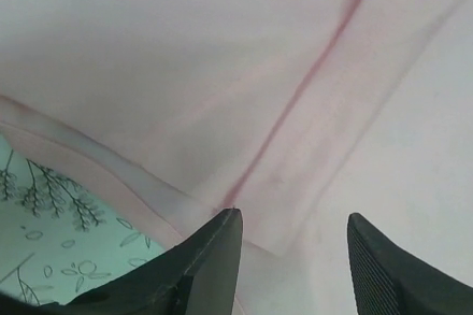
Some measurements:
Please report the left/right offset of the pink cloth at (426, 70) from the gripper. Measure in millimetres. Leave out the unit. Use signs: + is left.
-71

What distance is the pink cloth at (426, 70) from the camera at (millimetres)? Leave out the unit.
224

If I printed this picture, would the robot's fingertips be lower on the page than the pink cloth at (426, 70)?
yes

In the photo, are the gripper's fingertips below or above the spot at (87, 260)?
above

